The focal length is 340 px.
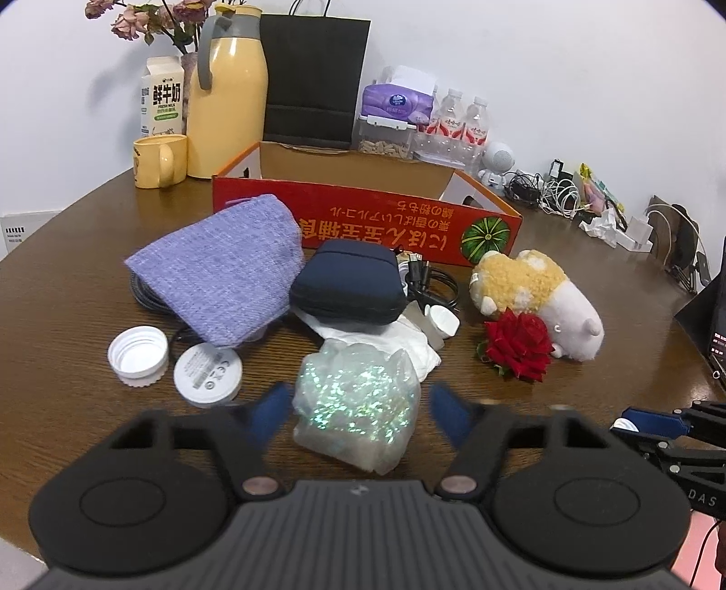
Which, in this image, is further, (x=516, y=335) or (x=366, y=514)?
(x=516, y=335)

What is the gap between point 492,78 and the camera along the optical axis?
2.104 ft

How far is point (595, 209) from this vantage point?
0.73 m

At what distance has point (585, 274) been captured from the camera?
1.442 ft

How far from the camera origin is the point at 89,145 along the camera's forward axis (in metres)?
0.62

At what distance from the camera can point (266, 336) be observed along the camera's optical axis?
0.23 meters

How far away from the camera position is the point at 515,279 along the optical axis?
262 mm

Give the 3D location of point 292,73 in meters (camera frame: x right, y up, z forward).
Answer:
(-0.132, 0.444, 0.538)

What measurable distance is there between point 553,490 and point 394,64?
811 millimetres

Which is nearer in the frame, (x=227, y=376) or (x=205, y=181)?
(x=227, y=376)

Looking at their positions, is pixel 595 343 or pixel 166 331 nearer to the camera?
pixel 166 331

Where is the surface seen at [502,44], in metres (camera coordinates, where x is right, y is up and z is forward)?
(0.342, 0.625, 0.587)

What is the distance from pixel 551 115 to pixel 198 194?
2.805 feet

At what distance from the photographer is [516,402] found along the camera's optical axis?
0.691ft

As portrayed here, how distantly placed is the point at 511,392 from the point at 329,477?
141mm

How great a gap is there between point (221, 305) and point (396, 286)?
0.11 metres

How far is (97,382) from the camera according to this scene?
6.38 inches

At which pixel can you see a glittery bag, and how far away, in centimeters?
(359, 409), 13.5 centimeters
